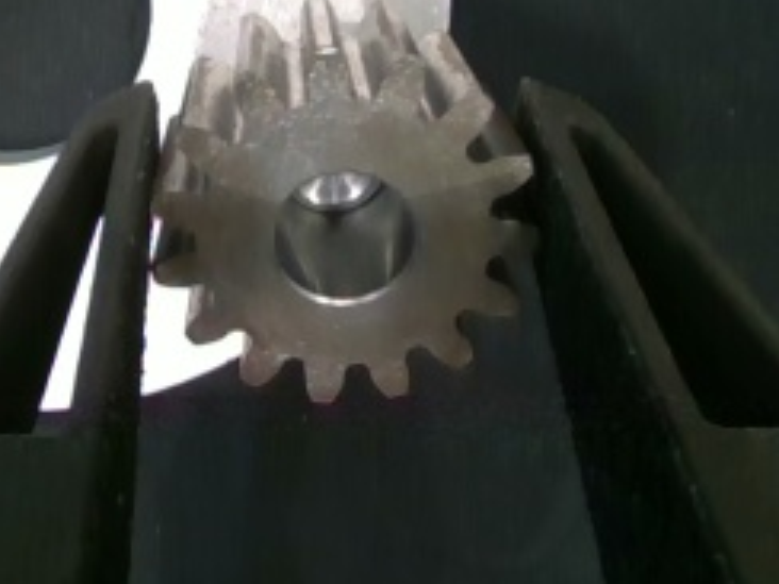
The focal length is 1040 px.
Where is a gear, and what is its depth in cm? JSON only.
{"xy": [346, 161], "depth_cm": 10.6}
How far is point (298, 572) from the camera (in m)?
0.19
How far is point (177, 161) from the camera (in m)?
0.11
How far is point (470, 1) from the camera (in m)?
0.16
